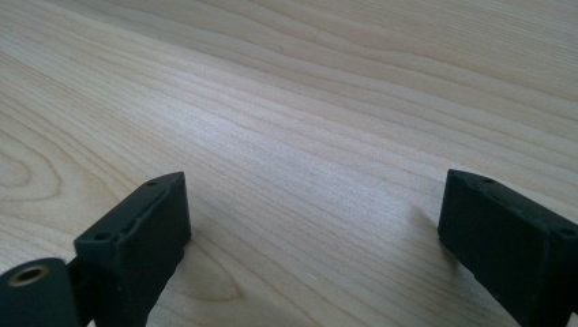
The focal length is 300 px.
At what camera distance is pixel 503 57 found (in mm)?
163

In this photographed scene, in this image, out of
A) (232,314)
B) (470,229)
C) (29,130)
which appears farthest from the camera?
(29,130)

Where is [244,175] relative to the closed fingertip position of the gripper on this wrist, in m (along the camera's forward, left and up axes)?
(0.017, 0.028, 0.001)

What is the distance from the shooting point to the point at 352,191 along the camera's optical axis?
12.6cm

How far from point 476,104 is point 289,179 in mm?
103

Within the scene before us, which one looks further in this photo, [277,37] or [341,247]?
[277,37]

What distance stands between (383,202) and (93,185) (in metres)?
0.124

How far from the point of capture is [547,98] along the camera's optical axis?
15.0 cm

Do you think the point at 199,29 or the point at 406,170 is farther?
the point at 199,29

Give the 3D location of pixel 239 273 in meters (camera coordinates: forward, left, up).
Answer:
(0.111, 0.018, -0.041)

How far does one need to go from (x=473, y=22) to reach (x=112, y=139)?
0.211 metres

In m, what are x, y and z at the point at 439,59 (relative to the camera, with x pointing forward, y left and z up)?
(0.163, -0.083, 0.057)

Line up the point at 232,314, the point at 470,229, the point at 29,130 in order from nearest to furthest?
the point at 470,229
the point at 232,314
the point at 29,130

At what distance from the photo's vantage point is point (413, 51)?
0.166m

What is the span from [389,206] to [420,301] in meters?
0.037

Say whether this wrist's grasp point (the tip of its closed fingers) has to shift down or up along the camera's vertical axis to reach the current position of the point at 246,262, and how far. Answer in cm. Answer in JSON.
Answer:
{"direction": "down", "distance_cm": 3.1}

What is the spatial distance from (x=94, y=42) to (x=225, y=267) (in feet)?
0.497

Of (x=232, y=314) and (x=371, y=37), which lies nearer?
(x=232, y=314)

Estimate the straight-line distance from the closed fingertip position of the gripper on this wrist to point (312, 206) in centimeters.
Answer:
1.6

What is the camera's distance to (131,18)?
179 millimetres

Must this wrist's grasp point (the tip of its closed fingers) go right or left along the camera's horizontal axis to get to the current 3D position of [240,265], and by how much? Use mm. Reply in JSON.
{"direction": "left", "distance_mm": 27}

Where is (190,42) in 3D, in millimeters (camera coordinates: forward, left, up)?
(169, 56, 69)

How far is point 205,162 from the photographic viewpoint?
13.2 centimetres

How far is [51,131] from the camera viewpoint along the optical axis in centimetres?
14.0

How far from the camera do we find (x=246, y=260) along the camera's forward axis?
113 mm

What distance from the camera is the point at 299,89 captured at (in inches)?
6.01
